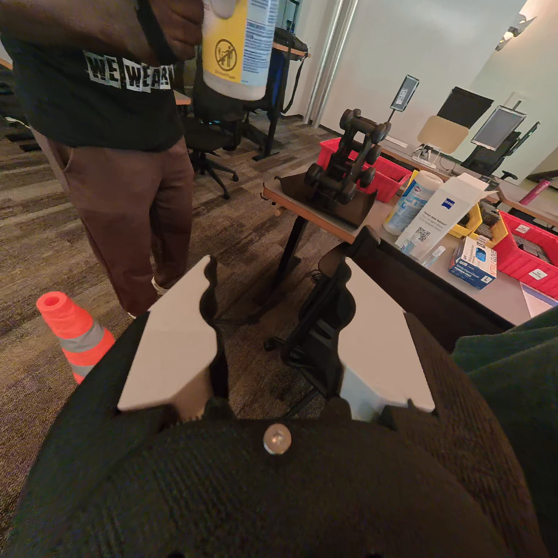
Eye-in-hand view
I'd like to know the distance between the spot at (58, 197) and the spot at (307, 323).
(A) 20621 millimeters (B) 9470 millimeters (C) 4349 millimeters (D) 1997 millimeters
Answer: D
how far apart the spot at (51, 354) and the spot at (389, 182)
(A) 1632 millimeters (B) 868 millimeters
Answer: A
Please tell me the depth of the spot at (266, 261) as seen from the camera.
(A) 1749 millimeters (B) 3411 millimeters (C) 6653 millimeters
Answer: A
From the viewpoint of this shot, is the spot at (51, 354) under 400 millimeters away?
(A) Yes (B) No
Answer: B
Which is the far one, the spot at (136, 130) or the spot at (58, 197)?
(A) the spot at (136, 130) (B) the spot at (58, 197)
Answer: B
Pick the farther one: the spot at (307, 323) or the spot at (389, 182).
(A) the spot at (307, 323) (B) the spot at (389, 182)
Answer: B
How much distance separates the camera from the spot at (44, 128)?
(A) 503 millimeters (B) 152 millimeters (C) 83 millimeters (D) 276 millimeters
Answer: A
